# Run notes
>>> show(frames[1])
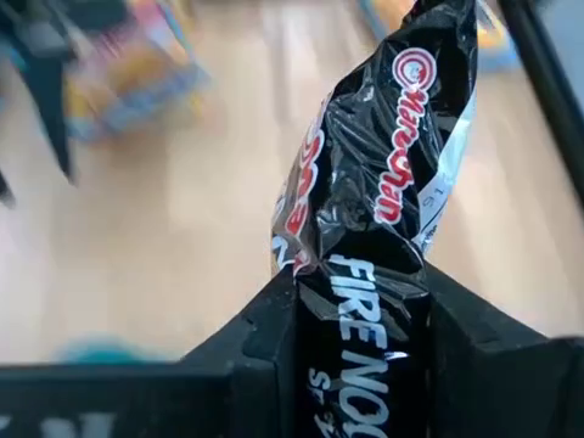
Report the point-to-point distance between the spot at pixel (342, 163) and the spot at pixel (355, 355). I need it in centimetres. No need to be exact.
Roughly 4 centimeters in a straight line.
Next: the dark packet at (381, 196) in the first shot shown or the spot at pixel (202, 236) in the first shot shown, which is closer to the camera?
The dark packet at (381, 196) in the first shot shown is closest.
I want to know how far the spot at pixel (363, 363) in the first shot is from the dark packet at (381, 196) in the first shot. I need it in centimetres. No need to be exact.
3 centimeters or so.
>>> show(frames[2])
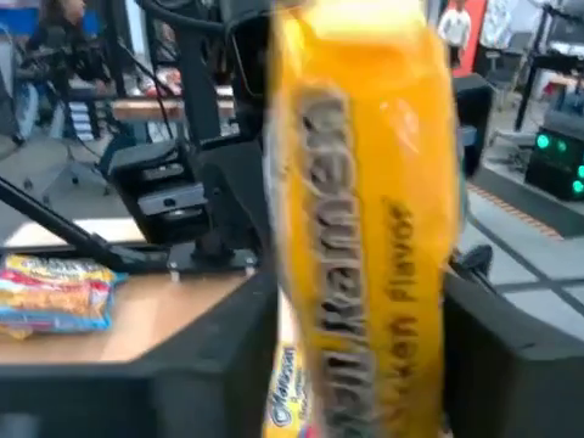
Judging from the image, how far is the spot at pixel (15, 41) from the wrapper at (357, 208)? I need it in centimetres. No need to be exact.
Best guess: 397 centimeters.
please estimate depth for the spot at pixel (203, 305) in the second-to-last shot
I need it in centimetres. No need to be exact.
Roughly 29 centimeters.
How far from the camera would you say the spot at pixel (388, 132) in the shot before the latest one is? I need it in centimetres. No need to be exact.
That's 9 centimeters.
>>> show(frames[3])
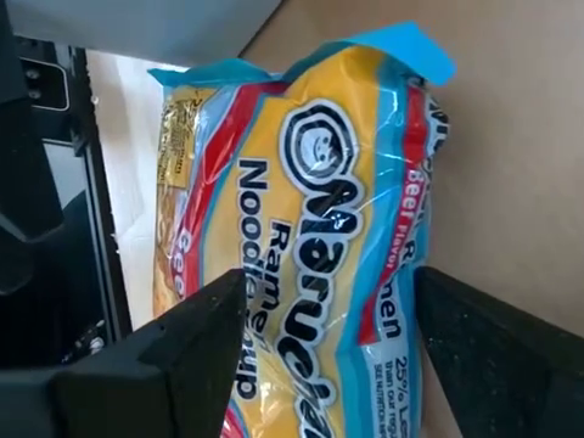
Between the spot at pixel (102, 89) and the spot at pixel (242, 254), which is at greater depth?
The spot at pixel (102, 89) is the farther one.
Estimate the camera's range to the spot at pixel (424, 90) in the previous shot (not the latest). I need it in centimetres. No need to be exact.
The depth is 7 centimeters.
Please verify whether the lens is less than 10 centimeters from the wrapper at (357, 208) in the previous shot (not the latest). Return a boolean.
True
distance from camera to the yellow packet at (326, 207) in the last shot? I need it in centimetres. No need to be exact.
Looks like 9 centimeters.
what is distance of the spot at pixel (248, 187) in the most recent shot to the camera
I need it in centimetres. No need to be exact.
10 centimeters or so.
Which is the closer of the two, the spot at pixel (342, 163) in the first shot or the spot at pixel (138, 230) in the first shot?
The spot at pixel (342, 163) in the first shot is the nearer one.
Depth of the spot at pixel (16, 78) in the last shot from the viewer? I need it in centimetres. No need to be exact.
It's roughly 10 centimeters from the lens.
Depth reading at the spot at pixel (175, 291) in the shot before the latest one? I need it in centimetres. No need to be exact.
Depth: 55 centimeters.
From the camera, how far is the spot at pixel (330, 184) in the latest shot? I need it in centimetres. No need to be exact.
It's 9 centimeters away.
